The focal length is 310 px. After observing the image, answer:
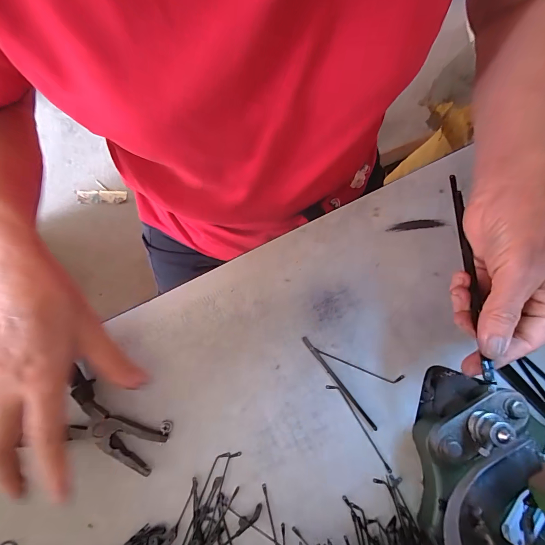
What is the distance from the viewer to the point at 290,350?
29.1 centimetres

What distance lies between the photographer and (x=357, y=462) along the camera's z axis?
27.2cm

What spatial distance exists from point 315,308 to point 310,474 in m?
0.142

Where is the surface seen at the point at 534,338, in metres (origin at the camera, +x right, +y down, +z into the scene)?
(0.177, 0.045, 0.213)

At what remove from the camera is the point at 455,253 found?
0.994 ft

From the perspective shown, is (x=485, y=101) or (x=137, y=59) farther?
(x=485, y=101)

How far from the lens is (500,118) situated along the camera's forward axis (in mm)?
246

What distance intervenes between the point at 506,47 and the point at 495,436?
0.307m

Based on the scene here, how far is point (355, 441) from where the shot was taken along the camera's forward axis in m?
0.275

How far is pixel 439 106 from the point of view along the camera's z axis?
0.455 m

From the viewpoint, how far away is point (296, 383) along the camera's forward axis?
0.932 ft

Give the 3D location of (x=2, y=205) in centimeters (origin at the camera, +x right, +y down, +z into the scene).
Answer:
(-20.5, -5.1, 23.9)

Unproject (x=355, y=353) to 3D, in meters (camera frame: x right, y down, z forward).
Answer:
(0.076, 0.074, 0.288)

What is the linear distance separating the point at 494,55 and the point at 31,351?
432 mm

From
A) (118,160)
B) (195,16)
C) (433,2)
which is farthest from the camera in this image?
(118,160)

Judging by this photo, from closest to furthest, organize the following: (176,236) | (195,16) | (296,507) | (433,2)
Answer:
(195,16)
(433,2)
(296,507)
(176,236)

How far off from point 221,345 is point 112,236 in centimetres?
99.7

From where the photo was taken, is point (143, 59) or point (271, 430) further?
point (271, 430)

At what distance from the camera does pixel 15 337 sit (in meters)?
0.215

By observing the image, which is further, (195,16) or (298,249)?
(298,249)

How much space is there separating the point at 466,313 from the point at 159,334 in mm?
260

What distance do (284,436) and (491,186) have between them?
257 mm

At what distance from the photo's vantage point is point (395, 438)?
0.903ft
